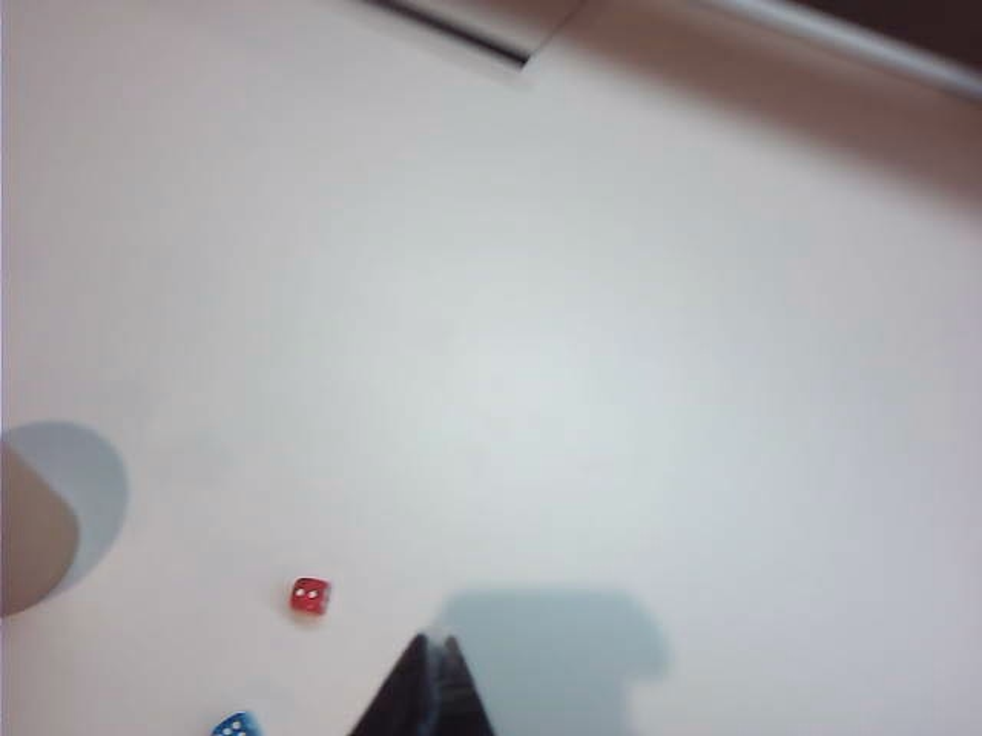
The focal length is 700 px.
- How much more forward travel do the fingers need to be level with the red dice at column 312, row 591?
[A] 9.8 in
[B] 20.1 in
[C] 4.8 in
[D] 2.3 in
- C
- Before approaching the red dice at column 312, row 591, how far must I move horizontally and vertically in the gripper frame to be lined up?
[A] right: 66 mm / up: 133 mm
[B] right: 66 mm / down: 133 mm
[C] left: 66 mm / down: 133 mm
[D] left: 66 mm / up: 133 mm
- C
